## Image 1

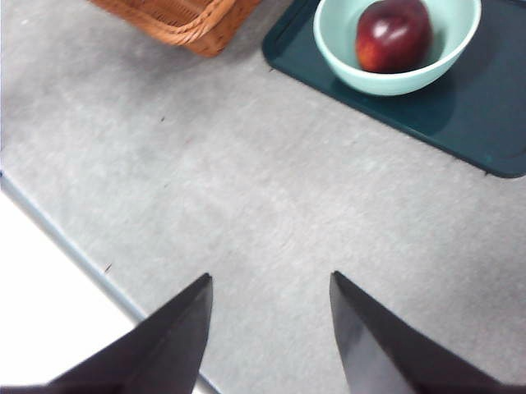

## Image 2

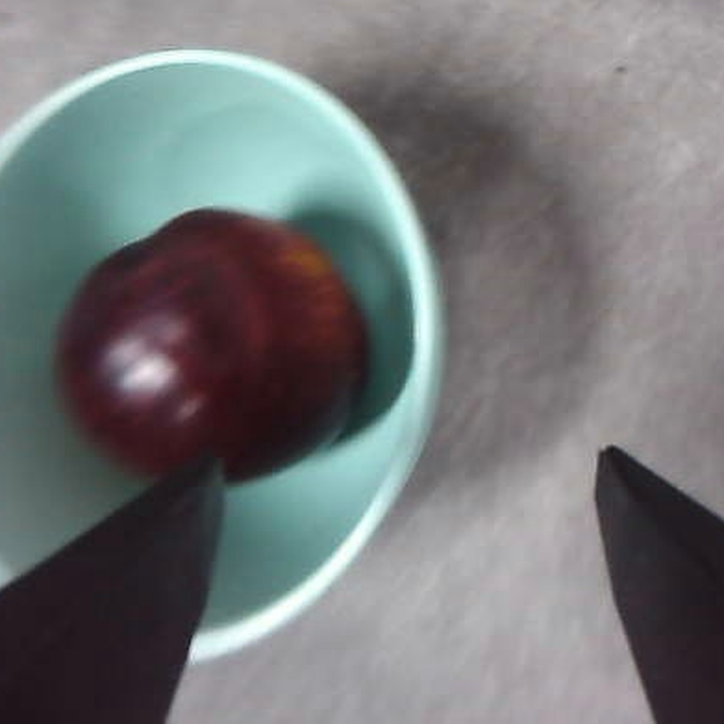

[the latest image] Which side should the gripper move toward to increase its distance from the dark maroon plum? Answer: right
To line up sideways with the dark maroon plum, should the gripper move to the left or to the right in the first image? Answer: right
